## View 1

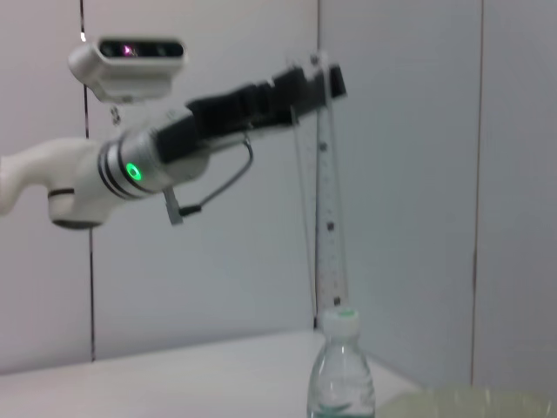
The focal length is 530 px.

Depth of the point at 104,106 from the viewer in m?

Approximately 0.833 metres

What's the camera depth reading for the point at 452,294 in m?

Approximately 0.691 metres

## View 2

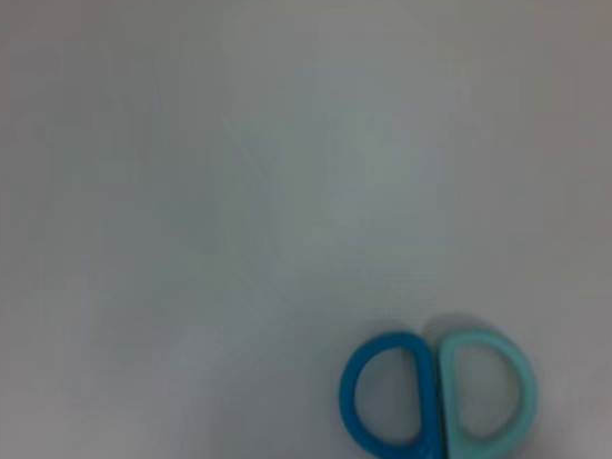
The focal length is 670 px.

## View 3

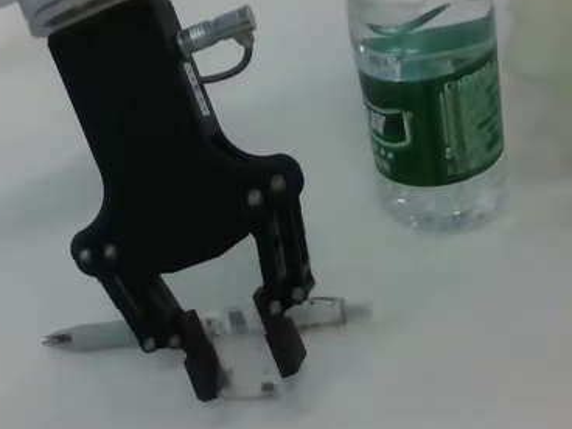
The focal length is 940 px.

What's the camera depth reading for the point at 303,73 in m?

Approximately 0.592 metres

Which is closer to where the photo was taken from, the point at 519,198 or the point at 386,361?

The point at 386,361

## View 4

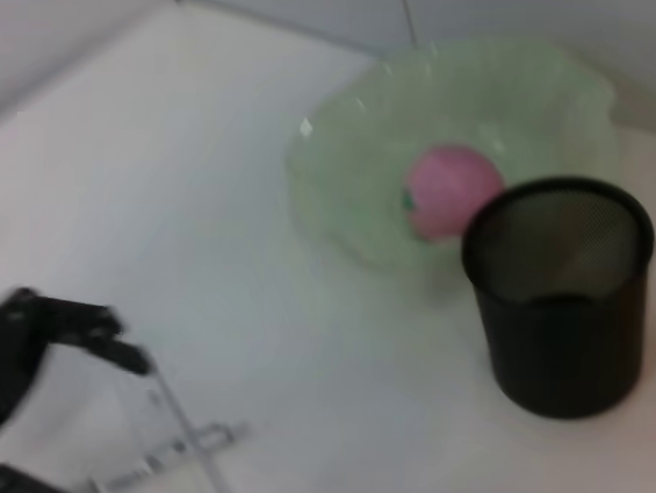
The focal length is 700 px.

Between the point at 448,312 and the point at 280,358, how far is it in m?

Approximately 0.111 metres

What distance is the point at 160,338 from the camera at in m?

Approximately 0.491 metres

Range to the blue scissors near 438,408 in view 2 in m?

Approximately 0.185 metres

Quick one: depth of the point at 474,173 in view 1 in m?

Approximately 0.652 metres

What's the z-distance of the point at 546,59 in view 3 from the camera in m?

Approximately 0.466 metres

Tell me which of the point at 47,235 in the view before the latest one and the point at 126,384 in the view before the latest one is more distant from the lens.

The point at 47,235 in the view before the latest one

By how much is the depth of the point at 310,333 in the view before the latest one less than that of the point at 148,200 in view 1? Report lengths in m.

0.479 metres

